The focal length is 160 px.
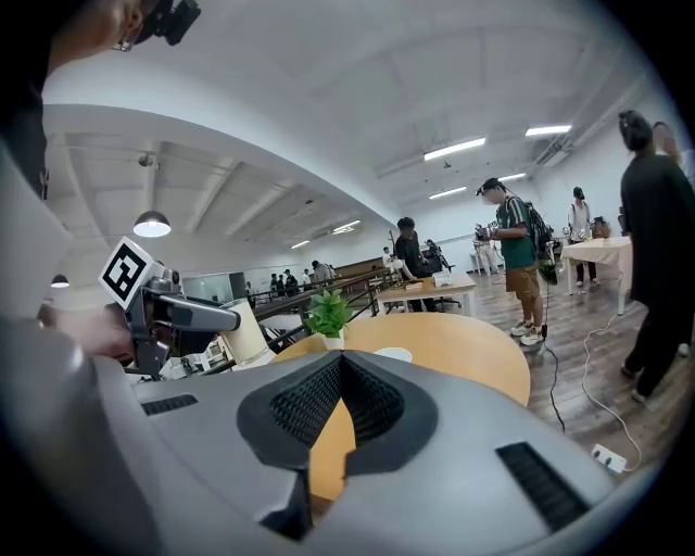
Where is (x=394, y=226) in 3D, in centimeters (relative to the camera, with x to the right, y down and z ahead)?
(141.8, -138.9, 459.8)

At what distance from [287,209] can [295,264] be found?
248.1cm

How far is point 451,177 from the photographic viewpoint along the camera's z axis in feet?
14.54

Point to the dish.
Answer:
[393, 354]

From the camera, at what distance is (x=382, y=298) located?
5.599 ft

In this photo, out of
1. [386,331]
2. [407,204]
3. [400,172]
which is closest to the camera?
[386,331]

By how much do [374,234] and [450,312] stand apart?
4.31m

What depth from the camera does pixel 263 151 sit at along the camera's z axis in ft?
3.48

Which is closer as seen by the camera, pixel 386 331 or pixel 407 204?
pixel 386 331

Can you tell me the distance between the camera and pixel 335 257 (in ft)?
20.82

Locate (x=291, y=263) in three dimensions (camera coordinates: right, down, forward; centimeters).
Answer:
(-225.9, -43.8, 660.6)

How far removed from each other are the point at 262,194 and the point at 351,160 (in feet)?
8.80

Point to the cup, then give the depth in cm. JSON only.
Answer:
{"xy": [244, 330], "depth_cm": 18.2}

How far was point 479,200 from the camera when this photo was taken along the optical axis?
14.978 feet

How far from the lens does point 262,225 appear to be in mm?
5504

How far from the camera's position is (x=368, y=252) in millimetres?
6175

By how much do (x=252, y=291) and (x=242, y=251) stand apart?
1.79 m

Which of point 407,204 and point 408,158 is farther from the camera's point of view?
point 407,204

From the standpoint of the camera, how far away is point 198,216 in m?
3.75
